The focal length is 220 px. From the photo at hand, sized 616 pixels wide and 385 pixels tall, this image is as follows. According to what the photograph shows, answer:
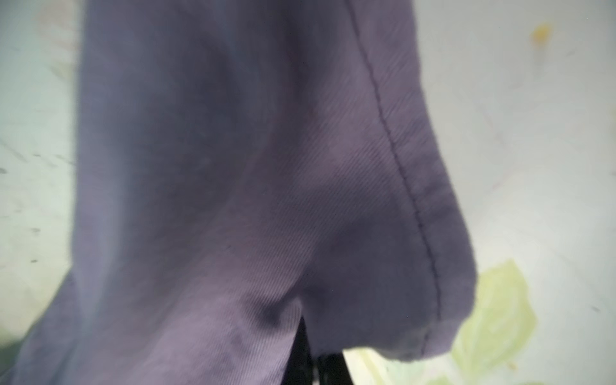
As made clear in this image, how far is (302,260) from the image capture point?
91 mm

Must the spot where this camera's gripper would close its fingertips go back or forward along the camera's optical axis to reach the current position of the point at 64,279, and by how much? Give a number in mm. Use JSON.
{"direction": "forward", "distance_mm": 26}

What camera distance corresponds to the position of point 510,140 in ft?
0.236

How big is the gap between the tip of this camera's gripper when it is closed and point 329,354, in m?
0.026

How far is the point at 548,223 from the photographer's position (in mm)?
77

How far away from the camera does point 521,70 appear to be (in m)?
0.067

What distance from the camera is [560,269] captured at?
0.080m

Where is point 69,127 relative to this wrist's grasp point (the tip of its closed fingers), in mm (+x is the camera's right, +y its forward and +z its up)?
(-112, 6, 82)

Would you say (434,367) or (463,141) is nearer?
(463,141)

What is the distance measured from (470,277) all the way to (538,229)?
2.8 centimetres

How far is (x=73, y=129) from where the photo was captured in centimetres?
9.8

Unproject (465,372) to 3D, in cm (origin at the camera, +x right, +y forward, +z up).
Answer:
(7.1, 10.0, -7.5)

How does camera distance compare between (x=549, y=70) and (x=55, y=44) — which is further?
(x=55, y=44)

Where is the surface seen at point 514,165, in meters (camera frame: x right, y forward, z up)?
(0.069, 0.074, 0.011)

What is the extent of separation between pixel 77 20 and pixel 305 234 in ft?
0.387

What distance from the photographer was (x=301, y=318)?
8.9 centimetres

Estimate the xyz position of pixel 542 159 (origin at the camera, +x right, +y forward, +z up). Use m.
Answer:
(0.076, 0.072, 0.012)

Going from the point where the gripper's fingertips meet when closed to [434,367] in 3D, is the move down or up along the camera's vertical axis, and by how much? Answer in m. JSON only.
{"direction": "down", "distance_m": 0.023}

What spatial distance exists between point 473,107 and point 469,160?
0.65 inches

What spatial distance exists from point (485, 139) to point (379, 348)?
8.8 cm

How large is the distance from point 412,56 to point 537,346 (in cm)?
12.0

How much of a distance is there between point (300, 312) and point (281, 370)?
0.131 ft

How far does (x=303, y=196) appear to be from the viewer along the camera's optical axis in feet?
0.271

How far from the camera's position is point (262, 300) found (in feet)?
0.325
